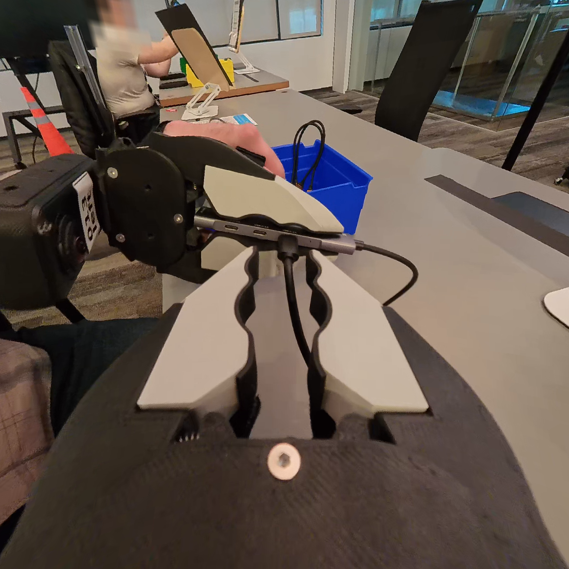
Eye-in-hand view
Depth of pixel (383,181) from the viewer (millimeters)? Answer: About 610mm.
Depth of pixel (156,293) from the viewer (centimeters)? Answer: I'd estimate 138.3cm.
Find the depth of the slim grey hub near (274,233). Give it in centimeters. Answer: It's 16.8cm away.
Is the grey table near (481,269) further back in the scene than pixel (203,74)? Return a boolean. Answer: False
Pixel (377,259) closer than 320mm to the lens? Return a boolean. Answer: False
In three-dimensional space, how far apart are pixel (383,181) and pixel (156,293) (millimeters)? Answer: I get 1213mm.
